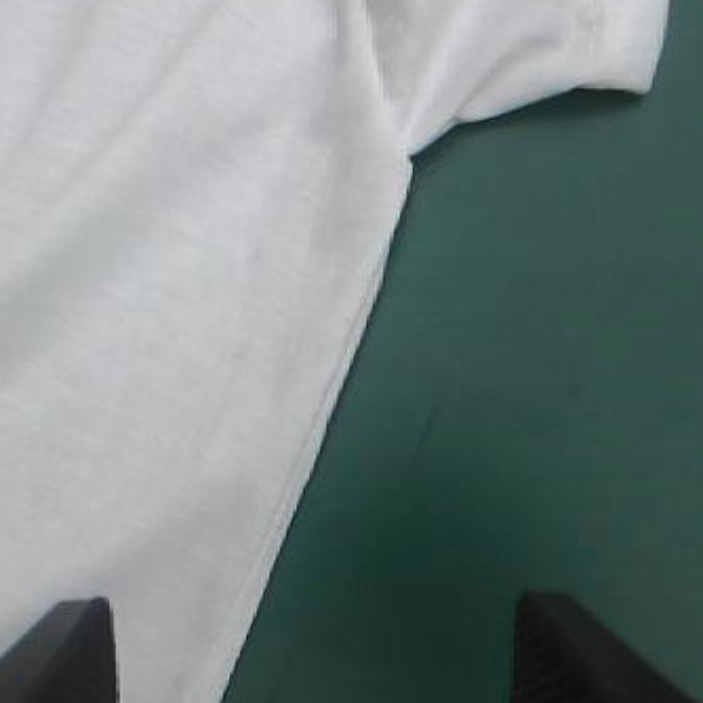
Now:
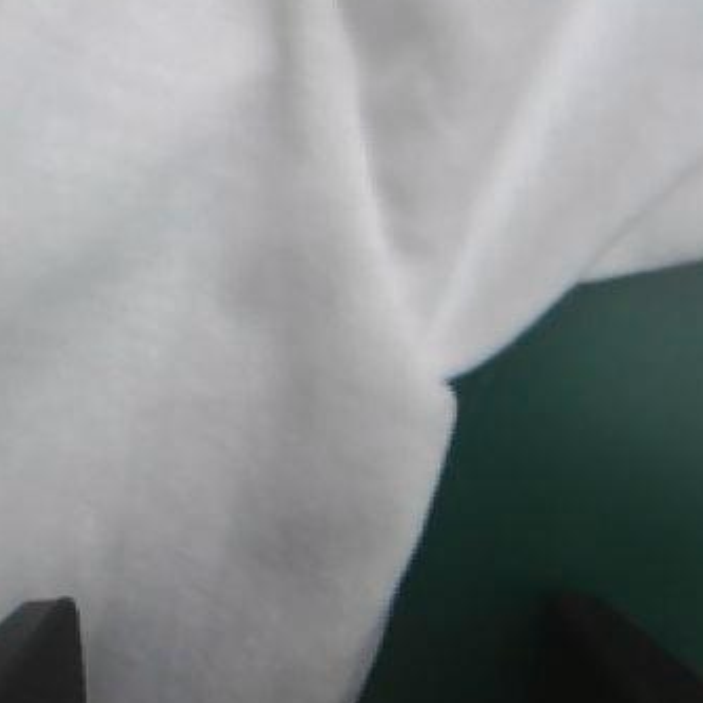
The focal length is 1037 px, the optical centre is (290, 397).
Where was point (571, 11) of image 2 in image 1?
[448, 9]
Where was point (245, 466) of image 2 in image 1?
[317, 209]
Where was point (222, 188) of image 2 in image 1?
[303, 90]
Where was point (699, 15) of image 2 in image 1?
[500, 7]
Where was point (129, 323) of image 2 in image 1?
[262, 150]
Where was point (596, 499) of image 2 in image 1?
[476, 212]
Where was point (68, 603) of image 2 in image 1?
on the gripper
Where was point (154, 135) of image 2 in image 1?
[273, 70]
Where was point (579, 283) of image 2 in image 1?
[461, 119]
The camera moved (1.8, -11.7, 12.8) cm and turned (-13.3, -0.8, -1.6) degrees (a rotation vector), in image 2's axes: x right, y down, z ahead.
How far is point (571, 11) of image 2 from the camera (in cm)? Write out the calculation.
Same point in image 1: (448, 9)
Lens distortion: small
Corrected for the turn = (448, 9) rotated by (13.3, 0.8, 1.6) degrees = (500, -293)
Disparity in y = -293 - 11 = -304 px
Pixels from centre = -293 - 397 = -690 px
Depth = (focal length * move down - pixels from centre * move ahead) / disparity = (1037 * (-11.7) - (-690) * 12.8) / (-304) = (-12132.9 - (-8832)) / (-304) = -3300.9 / (-304) = 10.9 cm
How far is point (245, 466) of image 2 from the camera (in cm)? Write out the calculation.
Same point in image 1: (317, 209)
Lens distortion: small
Corrected for the turn = (317, 209) rotated by (13.3, 0.8, 1.6) degrees = (343, -55)
Disparity in y = -55 - 466 = -521 px
Pixels from centre = -55 - 397 = -452 px
Depth = (focal length * move down - pixels from centre * move ahead) / disparity = (1037 * (-11.7) - (-452) * 12.8) / (-521) = (-12132.9 - (-5785.6)) / (-521) = -6347.3 / (-521) = 12.2 cm
